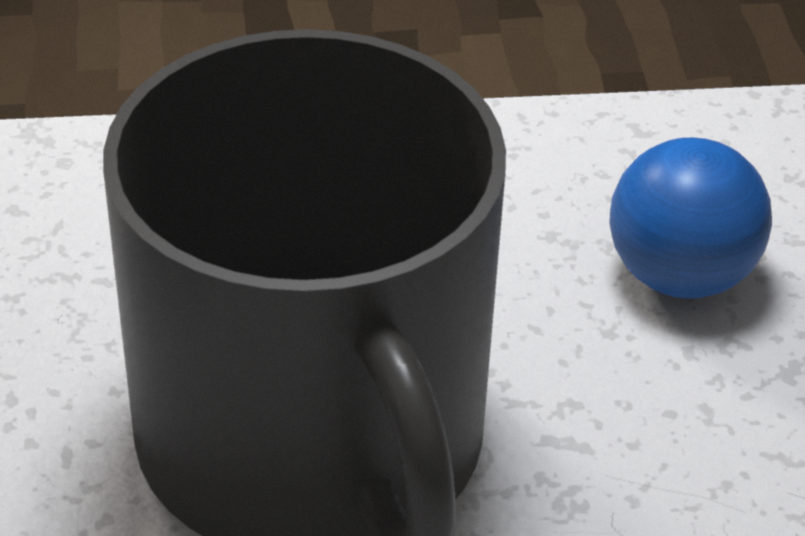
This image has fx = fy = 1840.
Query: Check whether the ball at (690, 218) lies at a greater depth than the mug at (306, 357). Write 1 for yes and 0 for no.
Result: 1
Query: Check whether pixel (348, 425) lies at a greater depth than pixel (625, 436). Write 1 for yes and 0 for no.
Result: 0
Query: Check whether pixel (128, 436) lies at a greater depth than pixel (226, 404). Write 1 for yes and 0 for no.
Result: 1
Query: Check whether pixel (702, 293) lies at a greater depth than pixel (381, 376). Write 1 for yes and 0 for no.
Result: 1
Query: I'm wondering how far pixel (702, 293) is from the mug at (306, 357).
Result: About 0.141 m.
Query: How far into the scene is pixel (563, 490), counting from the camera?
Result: Maybe 0.447 m.
